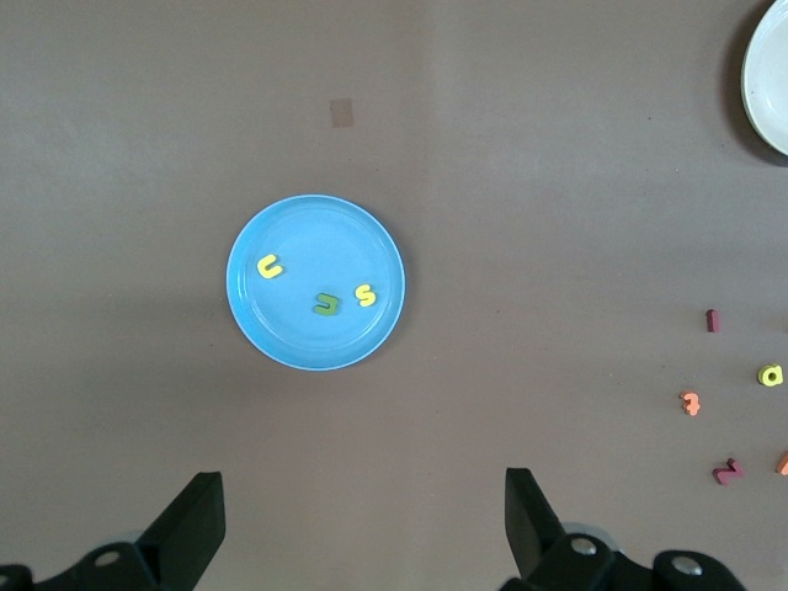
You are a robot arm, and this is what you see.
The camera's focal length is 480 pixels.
Tell me the width of the bright blue round plate in the real world. roughly 19.8 cm
camera to the bright blue round plate distance pls roughly 54.8 cm
